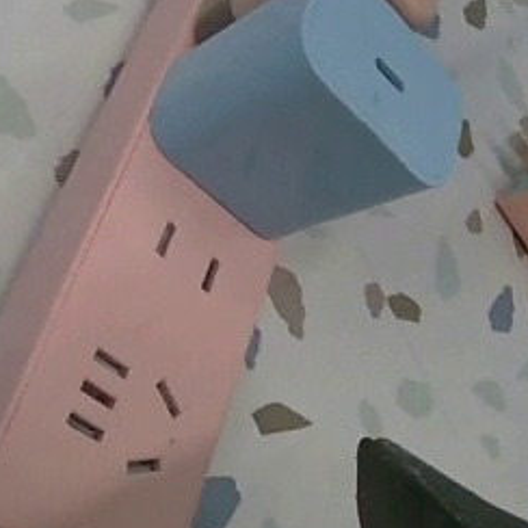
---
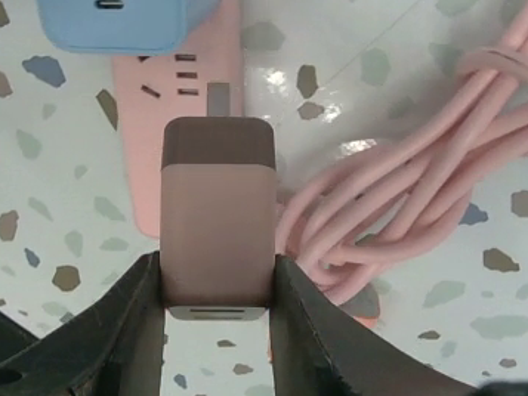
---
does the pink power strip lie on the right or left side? left
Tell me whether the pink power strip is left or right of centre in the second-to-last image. left
